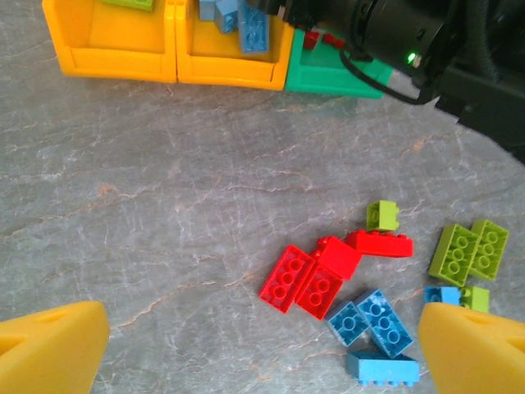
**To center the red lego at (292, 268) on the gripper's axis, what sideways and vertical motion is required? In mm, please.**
right by 31 mm; down by 142 mm

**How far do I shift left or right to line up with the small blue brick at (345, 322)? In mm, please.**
right by 87 mm

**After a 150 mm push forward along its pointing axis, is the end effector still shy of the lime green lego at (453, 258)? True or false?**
true

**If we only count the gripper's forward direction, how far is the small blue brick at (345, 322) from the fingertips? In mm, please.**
about 177 mm

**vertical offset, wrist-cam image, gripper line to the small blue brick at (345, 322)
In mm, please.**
down by 191 mm

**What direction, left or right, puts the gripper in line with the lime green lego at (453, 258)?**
right

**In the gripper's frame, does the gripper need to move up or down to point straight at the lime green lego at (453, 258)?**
down

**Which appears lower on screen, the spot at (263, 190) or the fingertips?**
the fingertips

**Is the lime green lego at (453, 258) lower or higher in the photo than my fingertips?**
higher

